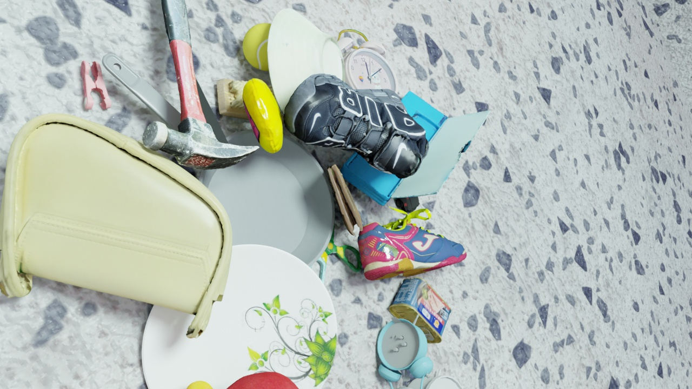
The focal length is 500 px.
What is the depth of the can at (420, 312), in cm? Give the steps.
Opposite edges: (397, 290), (445, 327)
Physical size across the view ≈ 9.7 cm
Size in the image = √((445 − 397)² + (327 − 290)²) = 61 px
Depth = focal length × physical size / size in the image = 500 × 9.7 / 61 = 79.5 cm
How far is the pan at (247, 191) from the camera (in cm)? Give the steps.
Opposite edges: (102, 64), (324, 173)
Physical size across the view ≈ 31.3 cm
Size in the image = √((324 − 102)² + (173 − 64)²) = 247 px
Depth = focal length × physical size / size in the image = 500 × 31.3 / 247 = 63.4 cm
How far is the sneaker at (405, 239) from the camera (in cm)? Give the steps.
Opposite edges: (364, 273), (462, 246)
Physical size across the view ≈ 16.2 cm
Size in the image = √((462 − 364)² + (273 − 246)²) = 102 px
Depth = focal length × physical size / size in the image = 500 × 16.2 / 102 = 79.4 cm
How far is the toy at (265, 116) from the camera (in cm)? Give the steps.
Opposite edges: (250, 79), (278, 151)
Physical size across the view ≈ 9.6 cm
Size in the image = √((278 − 250)² + (151 − 79)²) = 77 px
Depth = focal length × physical size / size in the image = 500 × 9.6 / 77 = 62.3 cm
